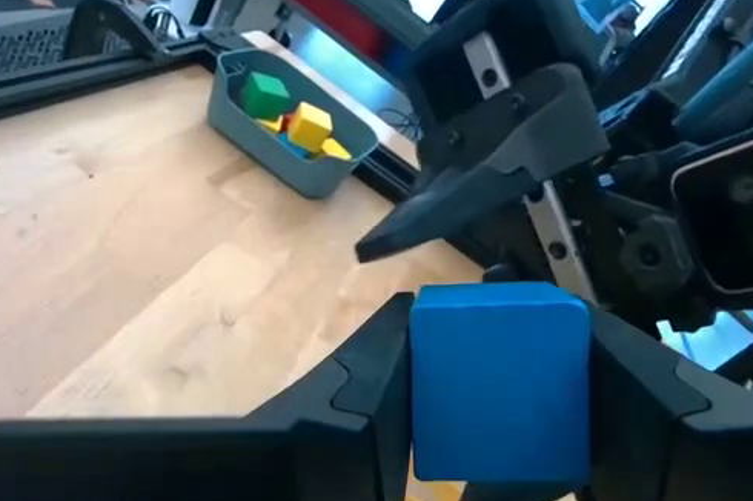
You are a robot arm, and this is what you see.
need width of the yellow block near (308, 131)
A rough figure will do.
0.04 m.
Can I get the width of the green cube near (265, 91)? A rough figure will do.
0.04 m.
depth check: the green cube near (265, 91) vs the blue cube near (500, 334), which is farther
The green cube.
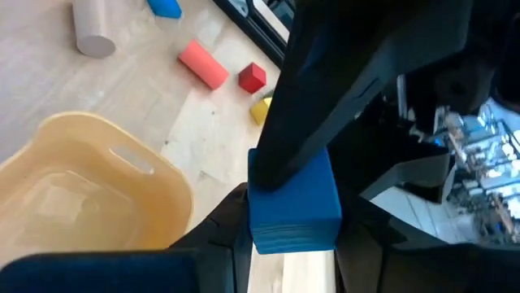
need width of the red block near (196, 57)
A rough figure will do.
0.03 m.
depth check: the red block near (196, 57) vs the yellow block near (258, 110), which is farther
The yellow block.
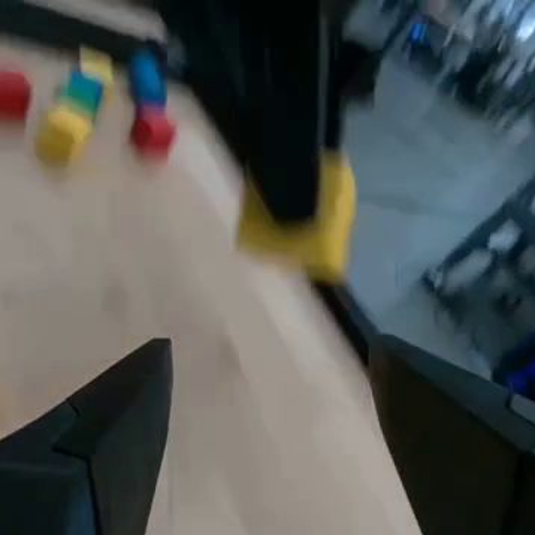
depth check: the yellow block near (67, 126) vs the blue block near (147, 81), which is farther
The blue block.
